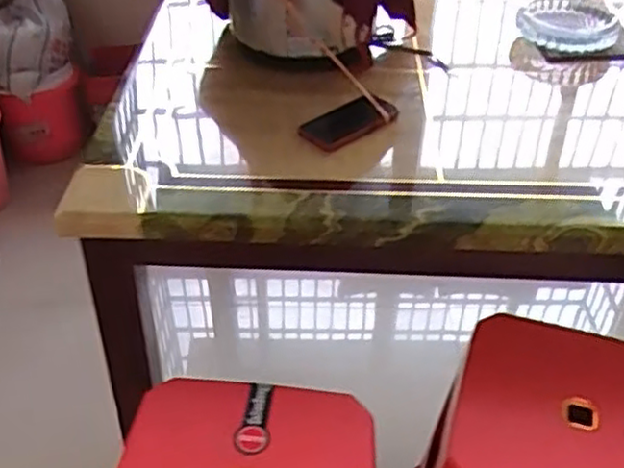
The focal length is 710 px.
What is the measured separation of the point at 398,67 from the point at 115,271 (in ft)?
2.257

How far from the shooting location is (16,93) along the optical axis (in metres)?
2.504

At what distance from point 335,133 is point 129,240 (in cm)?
39.9

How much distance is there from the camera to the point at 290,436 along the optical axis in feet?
2.851

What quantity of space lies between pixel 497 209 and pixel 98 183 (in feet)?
1.999

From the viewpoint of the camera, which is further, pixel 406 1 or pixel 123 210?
pixel 406 1

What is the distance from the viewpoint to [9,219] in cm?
231.8

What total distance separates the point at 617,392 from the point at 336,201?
0.454m

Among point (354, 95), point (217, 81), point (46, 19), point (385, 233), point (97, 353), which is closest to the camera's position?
point (385, 233)

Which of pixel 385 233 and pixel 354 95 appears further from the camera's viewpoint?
pixel 354 95

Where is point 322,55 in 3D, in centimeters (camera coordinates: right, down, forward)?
(2.0, -34.6, 136.4)

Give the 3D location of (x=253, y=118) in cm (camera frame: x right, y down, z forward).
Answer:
(-10.9, -21.5, 131.2)

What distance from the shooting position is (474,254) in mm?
1029

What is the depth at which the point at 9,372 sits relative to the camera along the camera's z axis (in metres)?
2.086

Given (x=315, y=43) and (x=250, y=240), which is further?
(x=315, y=43)

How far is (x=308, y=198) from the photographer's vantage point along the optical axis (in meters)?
1.055

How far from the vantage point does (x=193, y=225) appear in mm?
1027

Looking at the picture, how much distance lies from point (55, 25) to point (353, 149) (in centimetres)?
165.5

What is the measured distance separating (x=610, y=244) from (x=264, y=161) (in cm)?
55.7

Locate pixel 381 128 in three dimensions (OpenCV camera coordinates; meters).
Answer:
(0.119, -0.183, 1.224)

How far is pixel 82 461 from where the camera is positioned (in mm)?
1844

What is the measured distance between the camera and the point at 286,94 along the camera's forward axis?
1366 millimetres

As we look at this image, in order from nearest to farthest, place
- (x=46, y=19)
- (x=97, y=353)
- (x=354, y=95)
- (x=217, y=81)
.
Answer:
(x=354, y=95) < (x=217, y=81) < (x=97, y=353) < (x=46, y=19)
